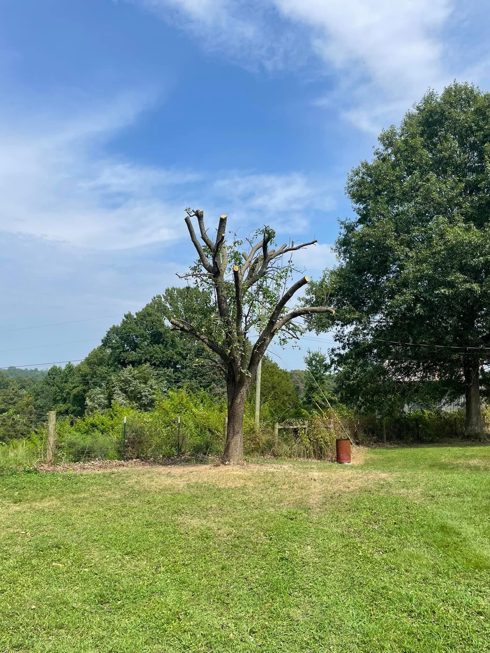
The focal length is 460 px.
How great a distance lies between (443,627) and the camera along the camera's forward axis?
11.5 ft

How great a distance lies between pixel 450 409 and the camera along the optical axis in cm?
2341

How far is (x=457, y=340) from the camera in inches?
672

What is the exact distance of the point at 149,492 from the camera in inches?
301

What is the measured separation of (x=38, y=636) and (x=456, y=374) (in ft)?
60.8

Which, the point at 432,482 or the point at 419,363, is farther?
the point at 419,363

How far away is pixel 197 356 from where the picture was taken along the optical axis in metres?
43.2

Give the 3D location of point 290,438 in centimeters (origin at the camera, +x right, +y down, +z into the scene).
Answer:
(130, 324, 1316)

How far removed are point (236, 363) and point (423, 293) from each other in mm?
8272

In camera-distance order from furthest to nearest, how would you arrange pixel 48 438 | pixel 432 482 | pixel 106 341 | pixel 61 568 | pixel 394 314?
1. pixel 106 341
2. pixel 394 314
3. pixel 48 438
4. pixel 432 482
5. pixel 61 568

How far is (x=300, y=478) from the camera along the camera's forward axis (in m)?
8.86

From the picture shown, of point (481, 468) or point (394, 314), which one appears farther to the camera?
point (394, 314)

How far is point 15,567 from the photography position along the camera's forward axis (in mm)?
4527

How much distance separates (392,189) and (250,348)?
1019 centimetres

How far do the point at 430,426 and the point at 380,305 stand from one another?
18.5 feet

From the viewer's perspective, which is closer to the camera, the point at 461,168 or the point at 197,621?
the point at 197,621

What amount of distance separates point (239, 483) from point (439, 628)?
504cm

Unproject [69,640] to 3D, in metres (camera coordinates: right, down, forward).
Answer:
(-1.29, 2.30, 3.34)

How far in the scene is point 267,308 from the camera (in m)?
10.6

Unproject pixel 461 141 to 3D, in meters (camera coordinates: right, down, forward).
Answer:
(8.67, -7.41, 18.25)

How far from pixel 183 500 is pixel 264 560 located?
265 cm

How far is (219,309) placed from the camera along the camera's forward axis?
420 inches

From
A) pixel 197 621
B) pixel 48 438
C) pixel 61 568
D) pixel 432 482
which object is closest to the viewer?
pixel 197 621
